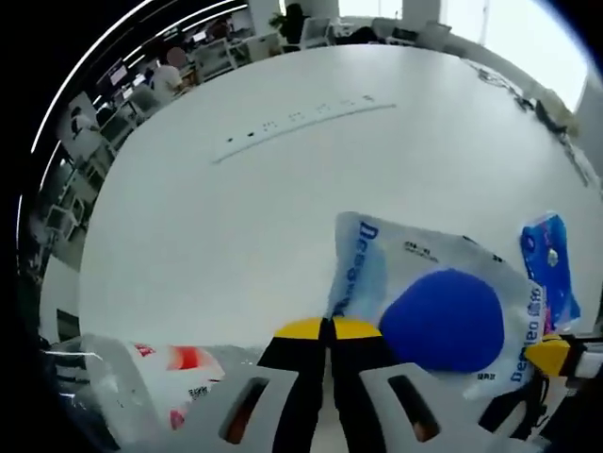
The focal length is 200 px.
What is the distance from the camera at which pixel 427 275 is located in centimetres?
13.0

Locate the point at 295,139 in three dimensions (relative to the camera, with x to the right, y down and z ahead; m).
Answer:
(-0.033, -0.120, 0.236)

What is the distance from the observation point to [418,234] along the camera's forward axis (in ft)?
0.47

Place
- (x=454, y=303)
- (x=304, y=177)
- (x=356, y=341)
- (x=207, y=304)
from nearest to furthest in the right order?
(x=356, y=341), (x=454, y=303), (x=207, y=304), (x=304, y=177)

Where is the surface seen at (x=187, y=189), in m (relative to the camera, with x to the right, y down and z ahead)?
(-0.180, -0.058, 0.219)

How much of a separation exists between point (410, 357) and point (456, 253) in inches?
3.43

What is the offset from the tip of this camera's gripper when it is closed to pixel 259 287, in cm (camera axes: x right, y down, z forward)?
(-4.8, -0.6, 3.0)

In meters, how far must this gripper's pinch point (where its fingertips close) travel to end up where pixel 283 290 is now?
0.04

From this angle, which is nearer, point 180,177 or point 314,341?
point 314,341

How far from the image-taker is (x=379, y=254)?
140mm

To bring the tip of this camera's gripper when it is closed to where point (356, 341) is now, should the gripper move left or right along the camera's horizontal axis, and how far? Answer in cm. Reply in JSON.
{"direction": "right", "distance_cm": 1.9}

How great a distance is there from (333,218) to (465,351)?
16.0 cm

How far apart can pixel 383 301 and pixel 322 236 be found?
0.08m

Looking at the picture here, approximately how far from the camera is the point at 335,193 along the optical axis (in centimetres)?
19.0

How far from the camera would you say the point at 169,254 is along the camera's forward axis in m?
0.18

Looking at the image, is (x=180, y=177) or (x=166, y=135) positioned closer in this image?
(x=180, y=177)

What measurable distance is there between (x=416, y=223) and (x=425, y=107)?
0.826ft

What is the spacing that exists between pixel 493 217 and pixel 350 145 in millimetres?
190

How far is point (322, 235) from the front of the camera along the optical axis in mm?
171

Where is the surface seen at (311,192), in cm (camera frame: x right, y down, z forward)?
(-1.0, -3.9, 19.3)

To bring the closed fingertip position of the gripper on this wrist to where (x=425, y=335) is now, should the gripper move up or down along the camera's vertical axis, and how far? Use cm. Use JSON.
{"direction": "down", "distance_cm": 2.0}

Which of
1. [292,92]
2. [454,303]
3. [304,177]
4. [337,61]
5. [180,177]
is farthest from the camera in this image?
[337,61]

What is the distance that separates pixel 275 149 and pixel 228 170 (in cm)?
6.5

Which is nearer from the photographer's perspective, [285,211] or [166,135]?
[285,211]

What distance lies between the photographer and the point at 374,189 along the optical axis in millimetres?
189

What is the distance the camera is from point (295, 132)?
0.24 m

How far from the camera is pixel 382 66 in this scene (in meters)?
0.38
